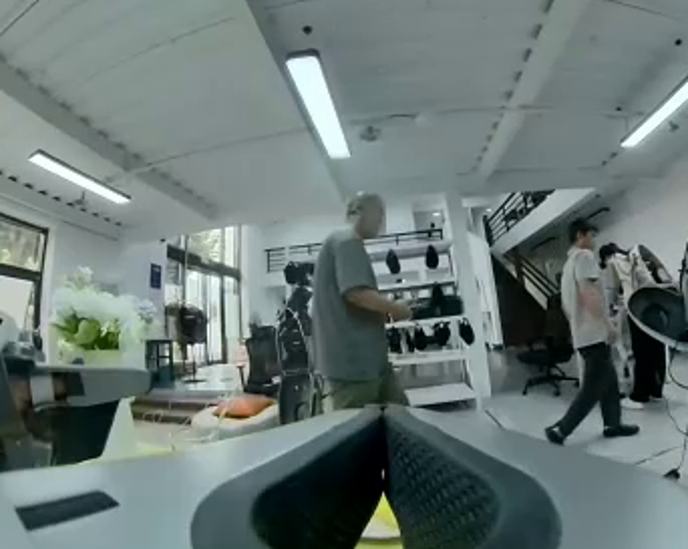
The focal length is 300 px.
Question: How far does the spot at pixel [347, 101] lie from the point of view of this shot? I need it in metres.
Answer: 2.444 m

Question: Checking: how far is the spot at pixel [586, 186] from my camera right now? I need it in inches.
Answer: 138.2 in

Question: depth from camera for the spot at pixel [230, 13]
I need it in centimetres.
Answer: 149.0 cm

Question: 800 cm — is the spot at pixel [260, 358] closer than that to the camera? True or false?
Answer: true

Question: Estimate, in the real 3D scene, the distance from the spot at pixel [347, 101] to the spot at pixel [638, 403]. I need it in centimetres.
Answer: 371.5 cm

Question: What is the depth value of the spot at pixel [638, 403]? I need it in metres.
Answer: 1.796 m

